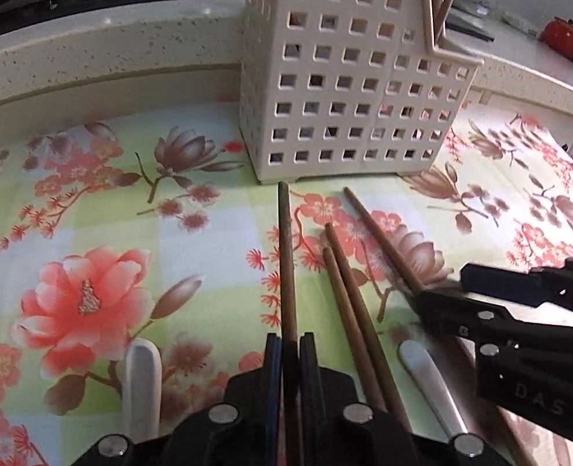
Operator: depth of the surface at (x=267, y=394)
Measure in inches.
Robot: Around 3.4 in.
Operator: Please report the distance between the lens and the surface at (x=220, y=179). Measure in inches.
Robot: Around 9.3 in.
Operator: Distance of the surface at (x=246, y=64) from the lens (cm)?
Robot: Around 22.2 cm.
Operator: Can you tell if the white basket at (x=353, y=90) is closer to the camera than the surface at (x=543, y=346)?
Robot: Nope.
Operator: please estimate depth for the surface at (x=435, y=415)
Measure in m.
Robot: Around 0.142 m.
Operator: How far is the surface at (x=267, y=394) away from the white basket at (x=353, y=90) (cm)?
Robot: Around 17.2 cm.
